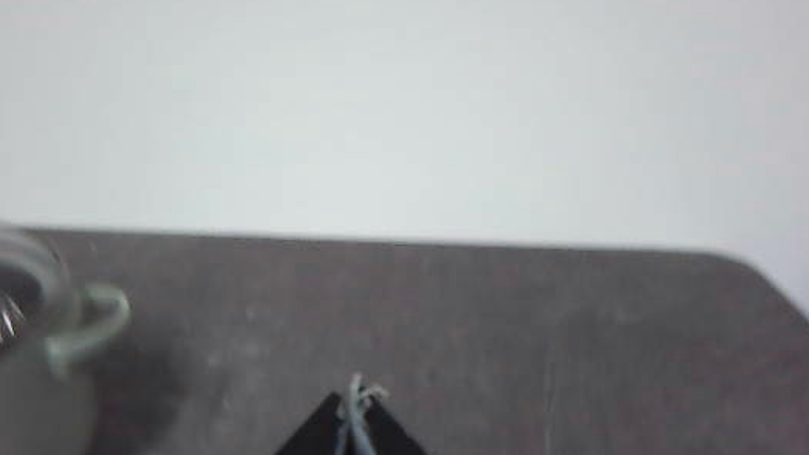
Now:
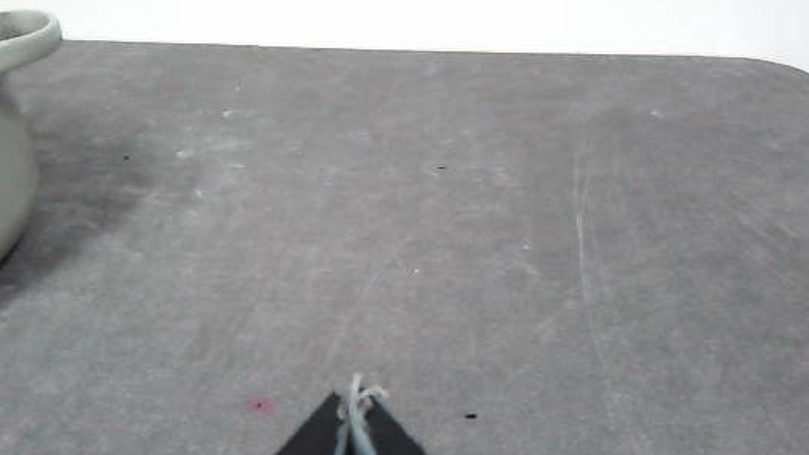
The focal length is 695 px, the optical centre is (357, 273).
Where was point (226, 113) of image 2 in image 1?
[249, 314]
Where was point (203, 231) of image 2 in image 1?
[230, 447]
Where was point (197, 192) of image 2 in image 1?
[225, 404]
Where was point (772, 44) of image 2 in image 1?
[724, 240]
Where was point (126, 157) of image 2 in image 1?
[164, 365]
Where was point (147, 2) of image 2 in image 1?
[182, 200]
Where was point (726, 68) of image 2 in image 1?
[683, 263]
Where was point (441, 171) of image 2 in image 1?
[432, 378]
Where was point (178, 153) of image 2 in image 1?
[209, 361]
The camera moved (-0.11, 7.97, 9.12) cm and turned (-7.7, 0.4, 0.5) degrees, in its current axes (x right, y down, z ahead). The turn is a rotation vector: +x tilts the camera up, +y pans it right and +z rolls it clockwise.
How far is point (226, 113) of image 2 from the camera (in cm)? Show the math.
Same point in image 1: (249, 314)
Lens distortion: small
With the camera's turn undone = (249, 314) rotated by (7.7, -0.4, -0.5) degrees = (244, 221)
Parallax in y = 221 - 113 = 108 px
Pixels from centre = 221 - 273 = -52 px
Depth = (focal length * move down - pixels from centre * move ahead) / parallax = (695 * 7.97 - (-52) * 9.12) / 108 = (5539.15 - (-474.24)) / 108 = 6013.39 / 108 = 55.7 cm
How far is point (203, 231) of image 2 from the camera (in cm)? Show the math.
Same point in image 1: (230, 447)
Lens distortion: small
With the camera's turn undone = (230, 447) rotated by (7.7, -0.4, -0.5) degrees = (229, 352)
Parallax in y = 352 - 231 = 121 px
Pixels from centre = 352 - 273 = 79 px
Depth = (focal length * move down - pixels from centre * move ahead) / parallax = (695 * 7.97 - 79 * 9.12) / 121 = (5539.15 - 720.48) / 121 = 4818.67 / 121 = 39.8 cm
